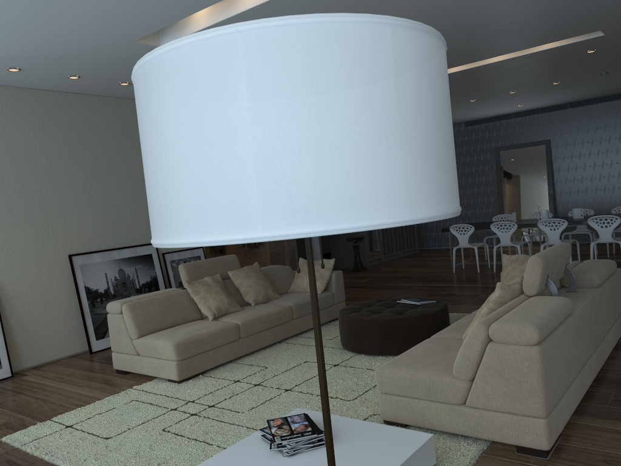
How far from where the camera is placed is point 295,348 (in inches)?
210

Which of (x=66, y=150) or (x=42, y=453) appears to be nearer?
(x=42, y=453)

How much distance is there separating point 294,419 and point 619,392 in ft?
7.07

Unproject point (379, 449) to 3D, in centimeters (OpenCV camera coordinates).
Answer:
(34, 106, 264)

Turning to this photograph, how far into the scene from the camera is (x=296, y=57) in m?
0.89

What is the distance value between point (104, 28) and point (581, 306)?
410 centimetres

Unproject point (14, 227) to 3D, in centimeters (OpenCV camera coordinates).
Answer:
(-312, -5, 567)

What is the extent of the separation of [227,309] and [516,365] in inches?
130

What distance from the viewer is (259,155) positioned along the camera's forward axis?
91cm

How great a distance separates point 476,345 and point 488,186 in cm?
1041

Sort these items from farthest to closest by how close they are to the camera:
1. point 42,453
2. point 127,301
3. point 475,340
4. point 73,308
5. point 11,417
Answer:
point 73,308 > point 127,301 > point 11,417 > point 42,453 > point 475,340

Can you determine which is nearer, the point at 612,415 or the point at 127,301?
the point at 612,415

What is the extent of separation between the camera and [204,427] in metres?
3.57

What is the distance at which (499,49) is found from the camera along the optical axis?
6.31 meters

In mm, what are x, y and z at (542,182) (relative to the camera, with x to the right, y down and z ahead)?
(5081, -1096, 11779)

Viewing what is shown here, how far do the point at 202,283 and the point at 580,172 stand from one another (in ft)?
30.1

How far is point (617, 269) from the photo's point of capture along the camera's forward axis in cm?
464

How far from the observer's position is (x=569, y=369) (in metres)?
3.10

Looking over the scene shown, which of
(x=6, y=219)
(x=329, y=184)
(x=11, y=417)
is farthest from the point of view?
(x=6, y=219)

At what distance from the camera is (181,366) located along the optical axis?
4.57 meters

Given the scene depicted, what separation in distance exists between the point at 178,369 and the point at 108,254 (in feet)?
8.17

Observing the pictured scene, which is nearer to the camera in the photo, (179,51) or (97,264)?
(179,51)

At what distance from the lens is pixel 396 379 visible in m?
3.21
